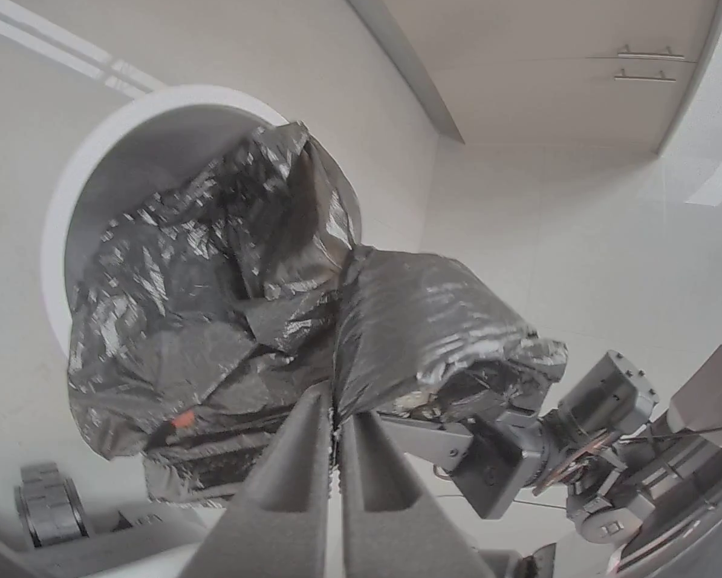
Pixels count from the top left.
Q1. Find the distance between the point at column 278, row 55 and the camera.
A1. It's about 0.442 meters away.

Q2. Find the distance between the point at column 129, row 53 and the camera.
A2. It's about 0.254 meters away.

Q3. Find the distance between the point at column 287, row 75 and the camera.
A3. It's about 0.473 meters away.

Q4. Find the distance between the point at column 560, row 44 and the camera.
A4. It's about 0.478 meters away.

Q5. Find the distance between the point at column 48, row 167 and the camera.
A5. It's about 0.227 meters away.

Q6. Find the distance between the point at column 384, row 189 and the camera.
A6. It's about 0.846 meters away.

